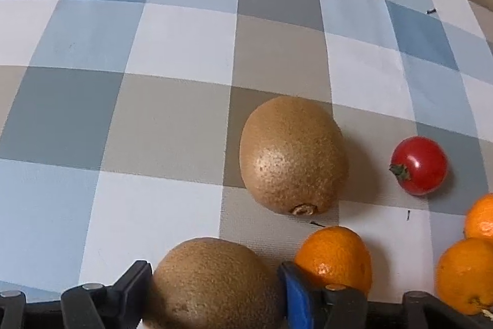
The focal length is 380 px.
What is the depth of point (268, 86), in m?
0.219
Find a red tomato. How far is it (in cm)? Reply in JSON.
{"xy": [417, 161], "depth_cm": 18.4}
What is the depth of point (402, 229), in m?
0.195
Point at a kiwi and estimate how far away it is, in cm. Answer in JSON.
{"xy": [215, 305], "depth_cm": 11.8}
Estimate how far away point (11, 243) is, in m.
0.165
